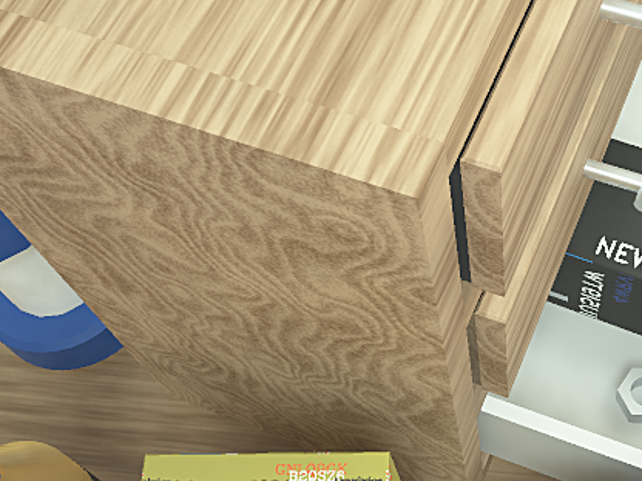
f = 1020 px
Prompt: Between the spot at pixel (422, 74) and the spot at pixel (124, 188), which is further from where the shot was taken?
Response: the spot at pixel (124, 188)

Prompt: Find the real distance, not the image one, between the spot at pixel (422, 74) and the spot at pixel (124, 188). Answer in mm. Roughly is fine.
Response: 112 mm

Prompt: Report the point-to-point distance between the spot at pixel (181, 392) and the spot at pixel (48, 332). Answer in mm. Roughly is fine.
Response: 81 mm

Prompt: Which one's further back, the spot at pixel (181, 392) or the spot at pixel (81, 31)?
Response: the spot at pixel (181, 392)

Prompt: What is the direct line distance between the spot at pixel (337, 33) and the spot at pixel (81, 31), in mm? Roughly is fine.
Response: 72 mm

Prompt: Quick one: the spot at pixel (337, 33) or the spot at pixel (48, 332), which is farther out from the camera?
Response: the spot at pixel (48, 332)

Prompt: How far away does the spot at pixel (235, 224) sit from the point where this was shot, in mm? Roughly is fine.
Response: 317 mm

